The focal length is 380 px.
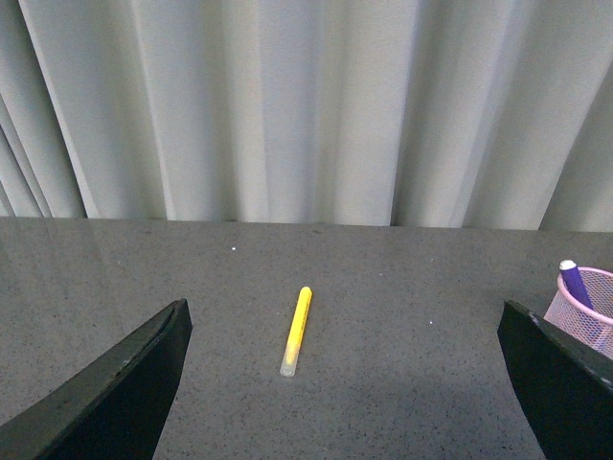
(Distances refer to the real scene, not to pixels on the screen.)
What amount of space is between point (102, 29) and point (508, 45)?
0.556 m

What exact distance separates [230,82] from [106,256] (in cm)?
31.6

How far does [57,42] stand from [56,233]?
0.947 feet

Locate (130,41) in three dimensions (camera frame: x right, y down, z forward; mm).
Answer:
(-242, -267, 522)

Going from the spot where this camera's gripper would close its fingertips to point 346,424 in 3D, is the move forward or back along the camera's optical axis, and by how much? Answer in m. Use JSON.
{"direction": "forward", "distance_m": 0.254}

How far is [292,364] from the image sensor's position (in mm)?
406

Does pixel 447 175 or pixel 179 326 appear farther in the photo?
pixel 447 175

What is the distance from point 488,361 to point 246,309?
0.289 meters

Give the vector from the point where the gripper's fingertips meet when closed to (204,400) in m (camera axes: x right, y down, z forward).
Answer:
(-0.109, 0.139, 0.270)

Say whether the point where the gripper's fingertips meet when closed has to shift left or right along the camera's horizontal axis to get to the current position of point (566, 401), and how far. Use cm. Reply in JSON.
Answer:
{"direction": "right", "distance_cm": 4.4}

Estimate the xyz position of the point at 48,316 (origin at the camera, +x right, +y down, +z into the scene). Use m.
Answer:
(-0.313, 0.098, 0.459)

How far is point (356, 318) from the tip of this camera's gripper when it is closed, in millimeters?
385

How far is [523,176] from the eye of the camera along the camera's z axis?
636mm

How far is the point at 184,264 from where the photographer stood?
0.559 metres

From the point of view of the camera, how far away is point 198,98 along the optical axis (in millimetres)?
564

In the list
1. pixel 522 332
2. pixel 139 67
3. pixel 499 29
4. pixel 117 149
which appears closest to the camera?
pixel 522 332

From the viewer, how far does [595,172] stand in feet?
2.122

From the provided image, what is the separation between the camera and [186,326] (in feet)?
0.323

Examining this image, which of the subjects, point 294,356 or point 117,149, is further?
point 117,149

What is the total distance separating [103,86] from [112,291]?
30.0cm

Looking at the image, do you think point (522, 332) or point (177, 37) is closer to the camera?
point (522, 332)

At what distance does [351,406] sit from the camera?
371mm

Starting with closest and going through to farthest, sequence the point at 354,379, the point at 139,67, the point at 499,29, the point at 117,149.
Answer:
the point at 354,379 < the point at 499,29 < the point at 139,67 < the point at 117,149

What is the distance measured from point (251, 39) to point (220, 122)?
135 mm

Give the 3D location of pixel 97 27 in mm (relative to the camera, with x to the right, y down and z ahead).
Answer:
(-284, -283, 514)

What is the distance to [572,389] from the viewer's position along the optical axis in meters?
0.075

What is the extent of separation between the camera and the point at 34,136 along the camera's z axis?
0.569m
